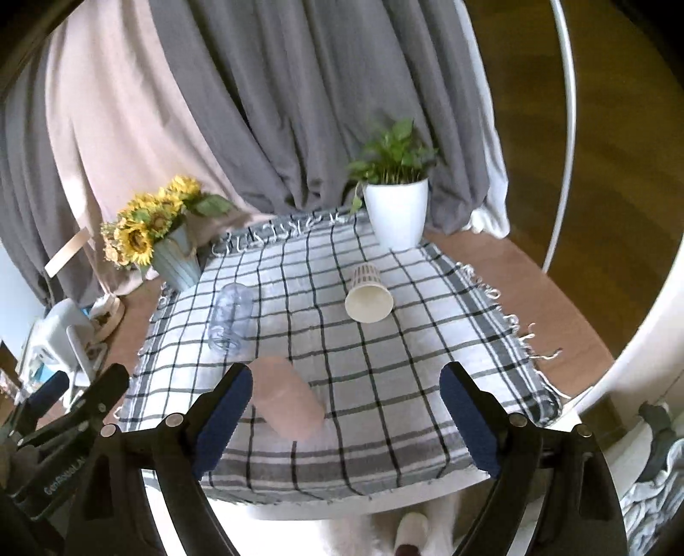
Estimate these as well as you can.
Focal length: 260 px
camera to the pink cup at x=287, y=399 distance pls
A: 24 cm
B: 14 cm

A: 24 cm

Find the depth of the spot at pixel x=496, y=120.
A: 43 cm
B: 22 cm

A: 43 cm

Can you tell how far the spot at pixel x=333, y=453 is from the camera?
A: 56 cm
B: 81 cm
C: 27 cm
D: 39 cm

C: 27 cm

Say the depth of the spot at pixel x=184, y=174.
A: 53 cm
B: 24 cm
C: 117 cm
D: 11 cm

A: 53 cm

How much distance separates the camera from the spot at pixel x=273, y=90?
A: 25 cm
B: 161 cm
C: 46 cm
D: 86 cm

C: 46 cm

Quick one: depth of the spot at pixel x=365, y=150?
A: 93 cm
B: 43 cm
C: 20 cm

B: 43 cm

In three-dimensional space, how far apart are the spot at pixel x=273, y=90 and the pink cup at x=287, y=399?
A: 27 cm
B: 41 cm
C: 63 cm
D: 17 cm

C: 63 cm

So how far away from us is the spot at pixel x=405, y=294 in this picture?
A: 94 cm
B: 23 cm
C: 11 cm
D: 46 cm

D: 46 cm

